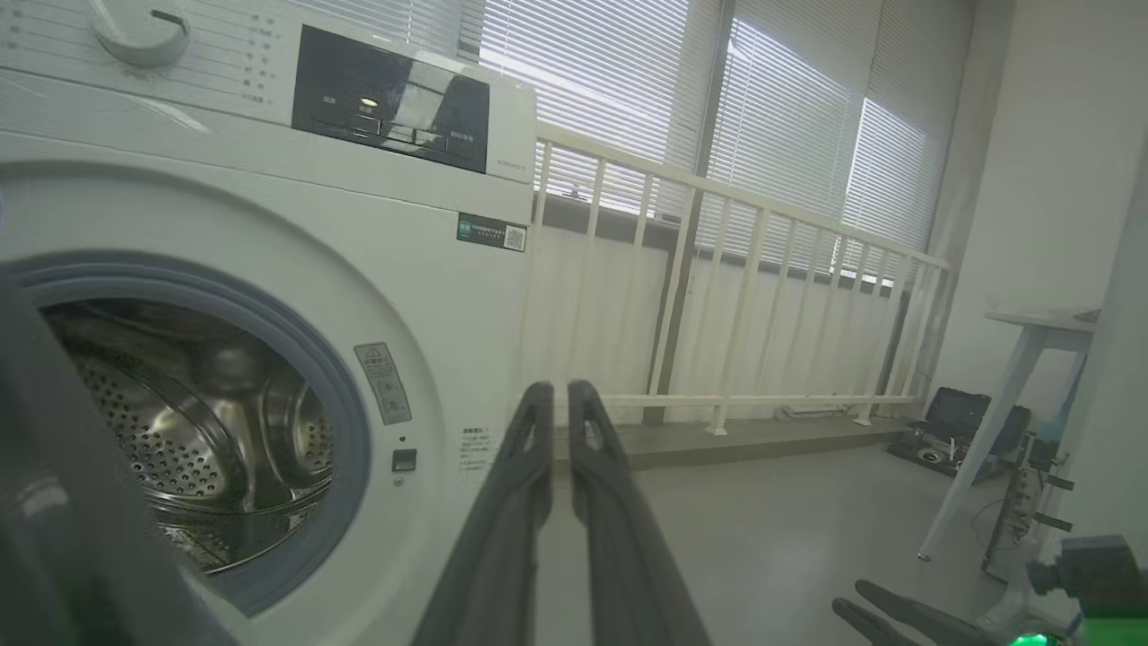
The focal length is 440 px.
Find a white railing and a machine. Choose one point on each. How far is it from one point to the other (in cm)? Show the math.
White railing: at (822, 337), depth ≈ 223.7 cm
Machine: at (269, 167), depth ≈ 32.1 cm
Gap in the image plane ≈ 149.0 cm
Depth gap = 223.7 - 32.1 = 191.6 cm
Total distance = √(gap in the image plane² + depth gap²) = √(149.0² + 191.6²) = 242.7 cm
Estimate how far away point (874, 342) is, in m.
2.466
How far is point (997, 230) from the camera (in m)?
2.511
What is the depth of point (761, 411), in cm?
214.0
